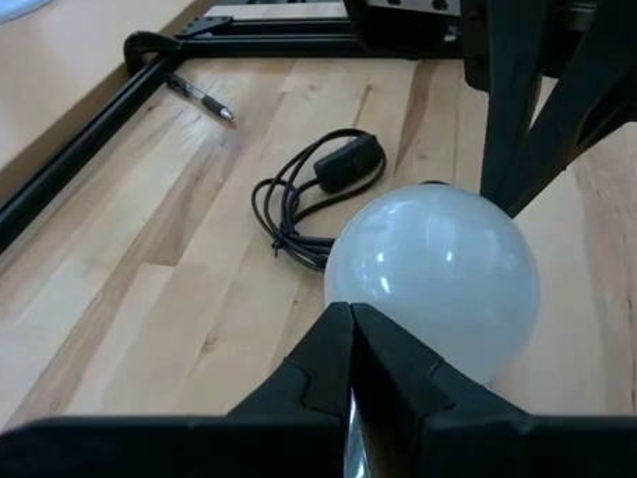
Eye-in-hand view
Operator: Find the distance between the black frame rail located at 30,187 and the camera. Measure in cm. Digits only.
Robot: 37.4
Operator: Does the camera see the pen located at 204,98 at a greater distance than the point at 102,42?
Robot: no
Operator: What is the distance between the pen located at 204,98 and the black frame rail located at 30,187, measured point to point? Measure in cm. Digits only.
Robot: 19.0
